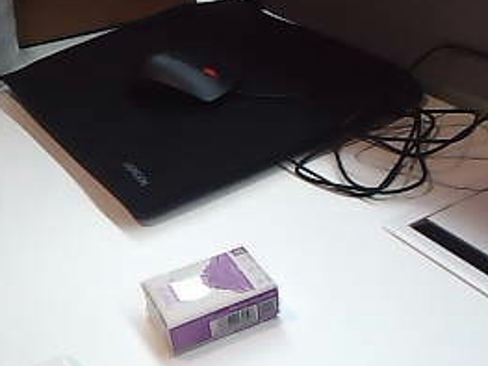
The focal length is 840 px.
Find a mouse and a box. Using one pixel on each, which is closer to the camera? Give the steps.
Mouse: at (171, 71), depth: about 76.1 cm
Box: at (216, 298), depth: about 52.5 cm
Comparison: 52.5 < 76.1
Closer: box
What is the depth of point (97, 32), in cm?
102.1
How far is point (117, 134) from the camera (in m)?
0.742
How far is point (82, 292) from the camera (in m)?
0.603
